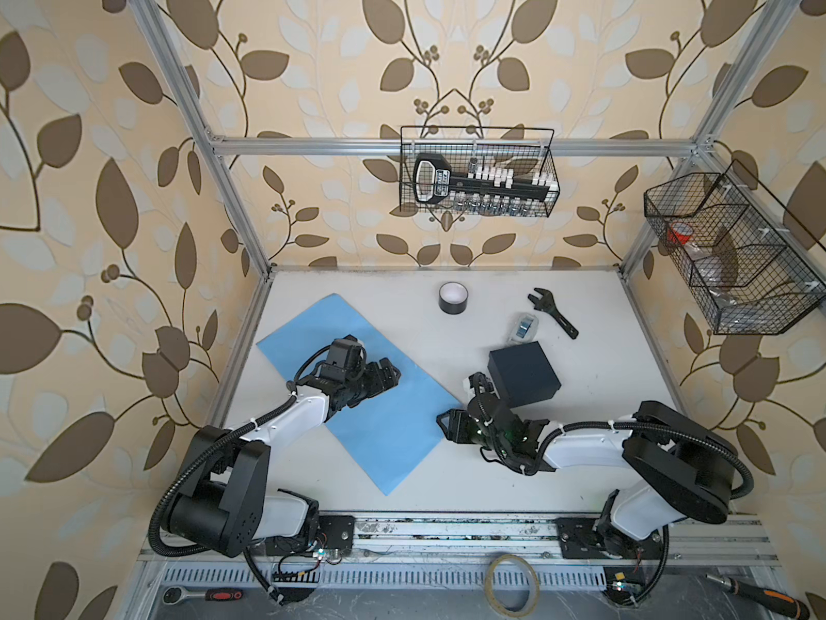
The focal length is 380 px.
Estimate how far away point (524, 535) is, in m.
0.77
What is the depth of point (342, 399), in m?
0.68
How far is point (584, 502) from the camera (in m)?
0.80
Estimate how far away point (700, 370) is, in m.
0.95
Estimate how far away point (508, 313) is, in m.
1.11
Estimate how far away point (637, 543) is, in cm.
62.9
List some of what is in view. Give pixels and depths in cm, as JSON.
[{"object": "clear tape ring", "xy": [530, 571], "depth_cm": 68.0}, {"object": "red object in basket", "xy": [680, 233], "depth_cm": 89.7}, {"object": "black tape roll", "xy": [453, 295], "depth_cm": 114.5}, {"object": "white tape dispenser", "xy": [524, 329], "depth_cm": 102.1}, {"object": "black adjustable wrench", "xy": [546, 303], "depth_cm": 112.7}, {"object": "socket set holder", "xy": [483, 190], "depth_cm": 85.8}]
